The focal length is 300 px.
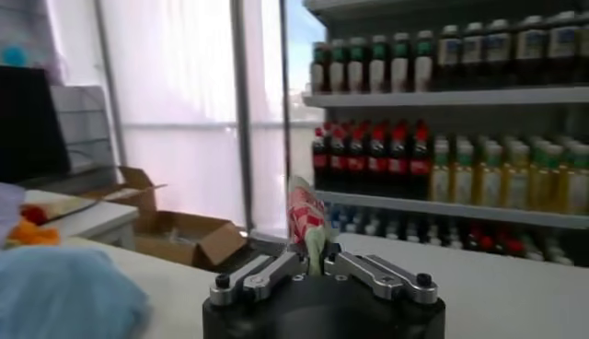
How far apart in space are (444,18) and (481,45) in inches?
12.88

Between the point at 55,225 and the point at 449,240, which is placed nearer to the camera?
the point at 55,225

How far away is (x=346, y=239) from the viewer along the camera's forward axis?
63.3 centimetres

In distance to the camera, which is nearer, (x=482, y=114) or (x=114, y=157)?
(x=482, y=114)

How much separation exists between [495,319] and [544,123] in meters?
1.061

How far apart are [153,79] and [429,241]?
2.136 metres

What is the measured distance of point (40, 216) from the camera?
0.781 metres

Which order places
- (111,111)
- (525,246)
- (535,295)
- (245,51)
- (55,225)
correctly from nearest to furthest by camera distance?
(535,295) < (55,225) < (525,246) < (245,51) < (111,111)

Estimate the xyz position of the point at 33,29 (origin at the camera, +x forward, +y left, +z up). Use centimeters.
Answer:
(237.1, 205.3, 113.4)

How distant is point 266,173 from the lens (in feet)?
6.732

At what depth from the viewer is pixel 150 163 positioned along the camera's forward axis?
7.972 ft

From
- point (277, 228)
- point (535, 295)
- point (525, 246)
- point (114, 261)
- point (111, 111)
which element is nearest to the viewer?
point (535, 295)

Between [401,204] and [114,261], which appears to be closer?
[114,261]

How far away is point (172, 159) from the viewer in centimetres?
233.5

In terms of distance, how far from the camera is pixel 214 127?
2121mm

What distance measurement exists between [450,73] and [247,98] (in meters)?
1.283

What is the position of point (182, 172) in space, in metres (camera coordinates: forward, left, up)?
(2.323, 0.858, 0.014)

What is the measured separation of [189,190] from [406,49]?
1.862 metres

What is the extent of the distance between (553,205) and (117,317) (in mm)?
1133

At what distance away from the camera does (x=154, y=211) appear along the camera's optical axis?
2343 mm

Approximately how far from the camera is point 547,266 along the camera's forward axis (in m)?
0.513

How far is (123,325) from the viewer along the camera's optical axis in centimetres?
39.1

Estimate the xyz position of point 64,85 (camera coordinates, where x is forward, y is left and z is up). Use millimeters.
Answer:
(2323, 1776, 688)
